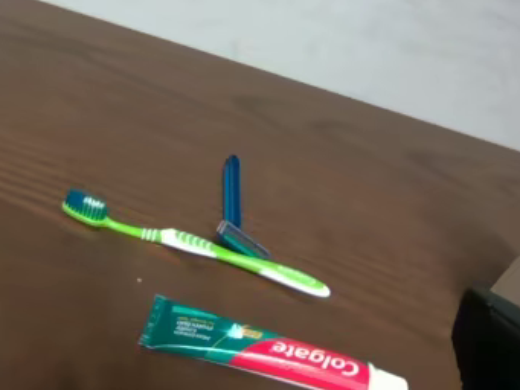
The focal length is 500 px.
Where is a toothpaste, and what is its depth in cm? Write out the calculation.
Pixel: (185, 331)
Edge pixels: (271, 376), (284, 337)
Apparent size = √((284 - 271)² + (376 - 337)²) = 41 px
True size ≈ 2.1 cm
Depth = focal length × true size / apparent size = 500 × 2.1 / 41 = 25.6 cm
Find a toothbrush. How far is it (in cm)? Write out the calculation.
Pixel: (84, 207)
Edge pixels: (65, 201), (327, 296)
Apparent size = √((327 - 65)² + (296 - 201)²) = 279 px
True size ≈ 18.4 cm
Depth = focal length × true size / apparent size = 500 × 18.4 / 279 = 33.0 cm
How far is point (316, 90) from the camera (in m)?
0.607
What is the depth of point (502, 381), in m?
0.080
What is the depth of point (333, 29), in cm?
57.6
